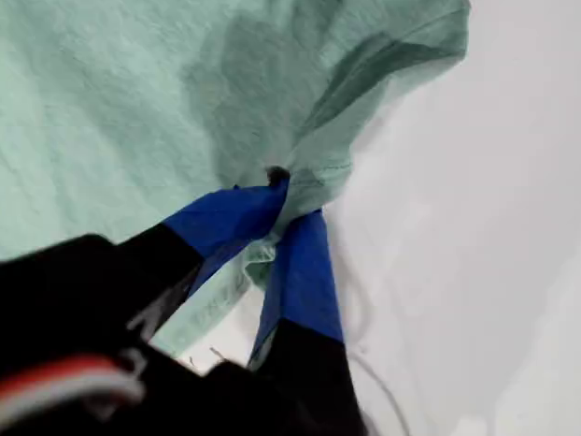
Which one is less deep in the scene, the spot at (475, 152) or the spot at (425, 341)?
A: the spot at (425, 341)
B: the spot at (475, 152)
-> B
